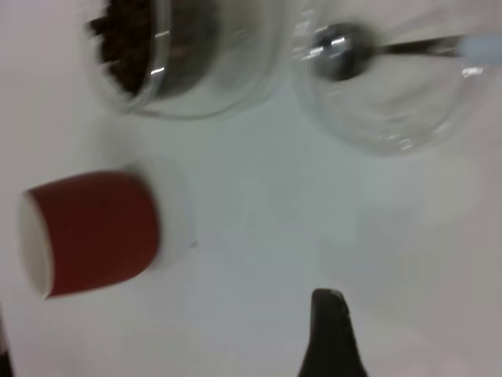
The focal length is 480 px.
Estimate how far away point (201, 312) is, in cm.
36.5
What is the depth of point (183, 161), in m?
0.35
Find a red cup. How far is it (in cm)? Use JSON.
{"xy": [90, 231], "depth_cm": 34.6}
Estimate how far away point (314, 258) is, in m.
0.27
